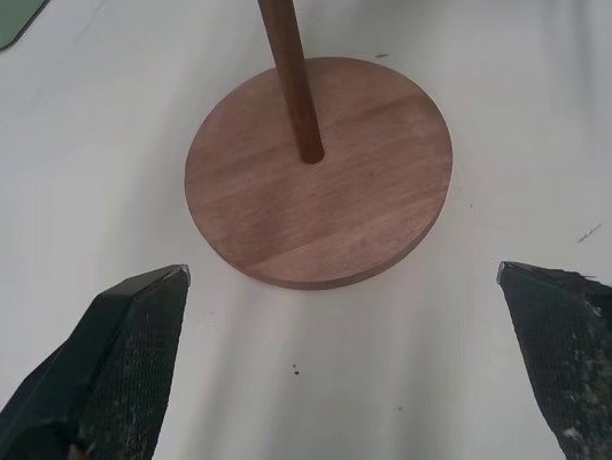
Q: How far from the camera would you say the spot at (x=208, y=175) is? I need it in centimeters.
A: 23.8 centimeters
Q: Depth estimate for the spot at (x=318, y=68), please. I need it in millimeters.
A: 259 millimeters
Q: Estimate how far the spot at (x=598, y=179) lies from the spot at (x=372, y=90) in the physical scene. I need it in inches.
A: 4.7 inches
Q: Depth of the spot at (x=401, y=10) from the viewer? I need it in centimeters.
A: 28.1 centimeters
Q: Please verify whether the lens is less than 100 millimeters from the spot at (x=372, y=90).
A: no
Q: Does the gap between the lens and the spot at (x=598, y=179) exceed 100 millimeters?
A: yes
